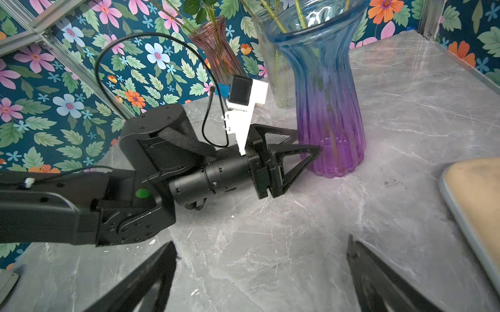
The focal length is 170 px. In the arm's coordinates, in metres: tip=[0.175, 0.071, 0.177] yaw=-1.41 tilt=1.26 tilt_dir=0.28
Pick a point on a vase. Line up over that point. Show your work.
Vase: at (315, 48)
Where the gripper would land: (313, 295)
Offset right in the picture: about 0.070 m
Offset up in the picture: about 0.167 m
Picture right, in the arm's axes = (cos(yaw), sin(yaw)) = (cos(-1.41), sin(-1.41)) = (0.160, -0.987)
Picture up, in the arm's axes = (-sin(yaw), cos(yaw)) = (0.987, 0.160)
Move = offset right * picture right + offset up * picture up = 0.070 * (0.160, -0.987) + 0.167 * (0.987, 0.160) = (0.176, -0.042) m
New position = tip + move = (0.175, 0.071) + (0.176, -0.042) = (0.351, 0.029) m
Distance to move = sqrt(0.176^2 + (-0.042)^2) = 0.181 m
Lined up before the move (within 0.02 m)? 0.181 >= 0.02, so no
